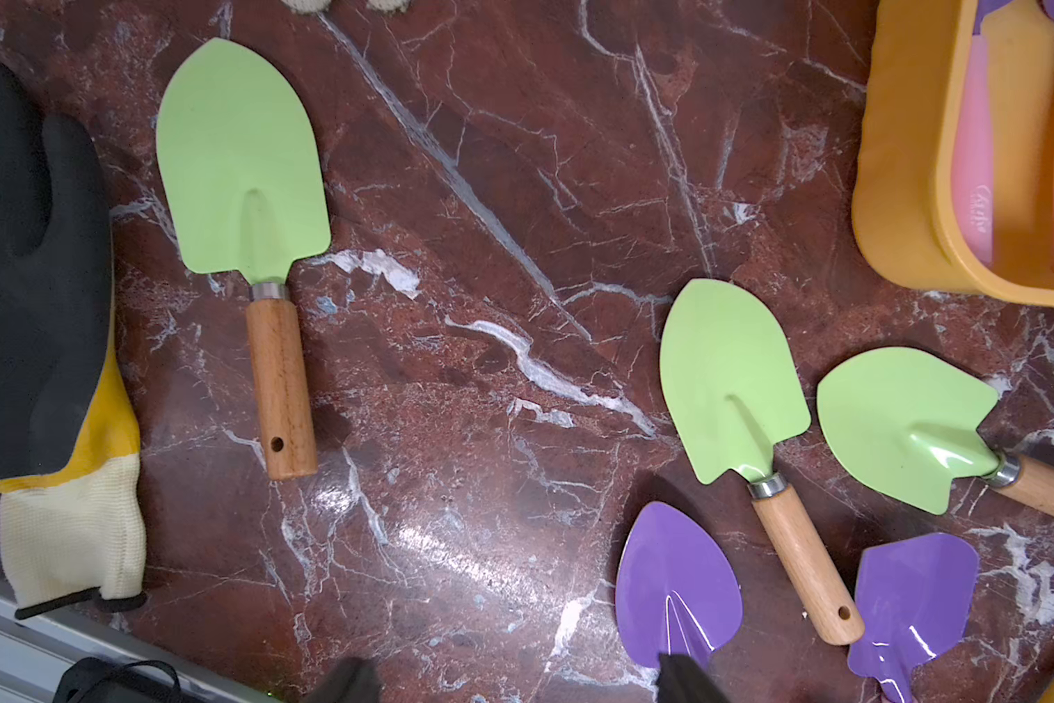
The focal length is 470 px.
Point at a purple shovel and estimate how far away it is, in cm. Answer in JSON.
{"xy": [680, 585], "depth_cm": 26.1}
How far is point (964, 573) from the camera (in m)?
0.251
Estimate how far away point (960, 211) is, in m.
0.214
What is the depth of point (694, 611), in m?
0.267
